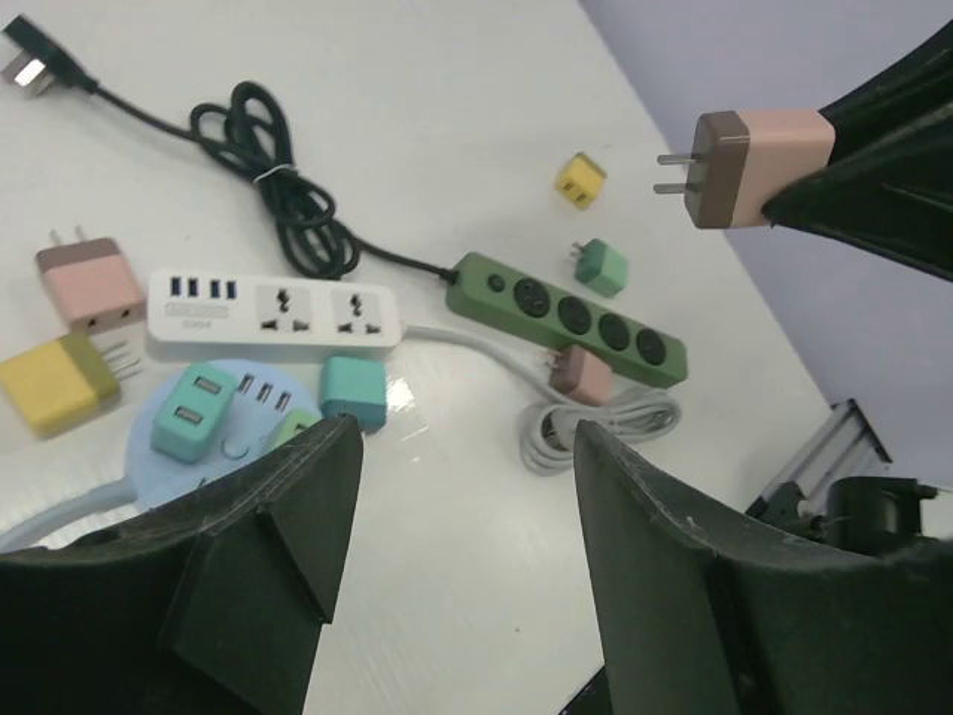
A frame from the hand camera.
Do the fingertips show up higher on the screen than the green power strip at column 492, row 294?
no
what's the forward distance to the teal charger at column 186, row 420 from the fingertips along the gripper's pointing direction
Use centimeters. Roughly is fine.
around 7 centimeters
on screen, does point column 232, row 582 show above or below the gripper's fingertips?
below
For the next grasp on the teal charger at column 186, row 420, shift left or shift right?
left
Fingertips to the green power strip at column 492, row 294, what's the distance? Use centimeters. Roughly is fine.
around 33 centimeters
